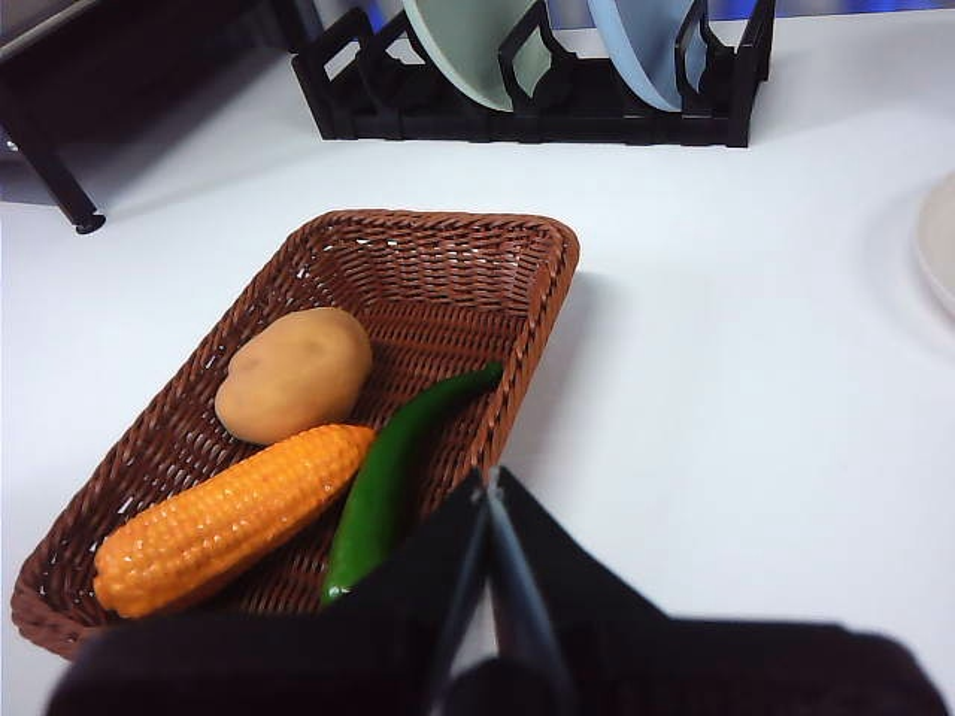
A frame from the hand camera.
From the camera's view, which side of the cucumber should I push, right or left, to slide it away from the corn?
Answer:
left
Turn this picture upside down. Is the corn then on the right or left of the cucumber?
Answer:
right
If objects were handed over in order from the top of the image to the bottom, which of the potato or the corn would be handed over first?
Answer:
the potato
